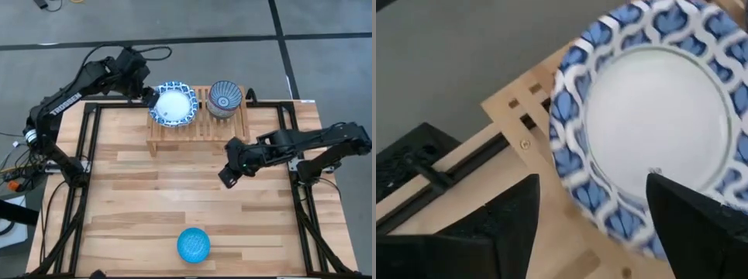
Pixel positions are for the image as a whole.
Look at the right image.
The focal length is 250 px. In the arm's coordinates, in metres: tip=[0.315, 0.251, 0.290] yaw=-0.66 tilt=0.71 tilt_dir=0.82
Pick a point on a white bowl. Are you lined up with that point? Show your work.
White bowl: at (662, 116)
Spot straight below the gripper: (578, 204)
Error right in the image ~ 0.080 m
Error up in the image ~ 0.081 m
Image right, in the arm's axes = (cos(yaw), sin(yaw)) = (cos(-0.66), sin(-0.66)) = (0.790, -0.613)
Image up, in the arm's axes = (-sin(yaw), cos(yaw)) = (0.613, 0.790)
Move = error right * image right + error up * image up = 0.080 * (0.790, -0.613) + 0.081 * (0.613, 0.790) = (0.113, 0.015) m
Target = tip + move = (0.315, 0.251) + (0.113, 0.015) = (0.428, 0.266) m
Distance to move = sqrt(0.113**2 + 0.015**2) = 0.114 m
Lined up (within 0.02 m)? 0.114 >= 0.02, so no
